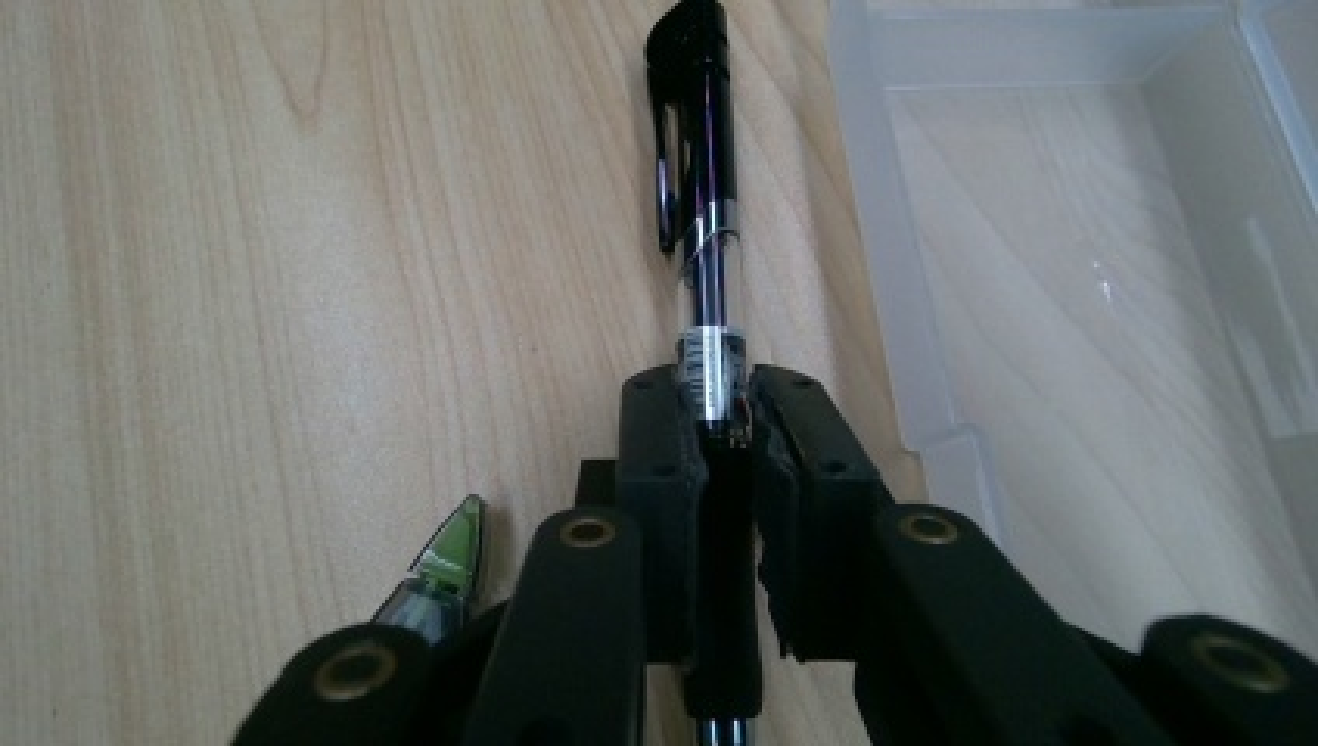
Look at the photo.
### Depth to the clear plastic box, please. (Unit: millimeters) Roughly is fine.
132 mm

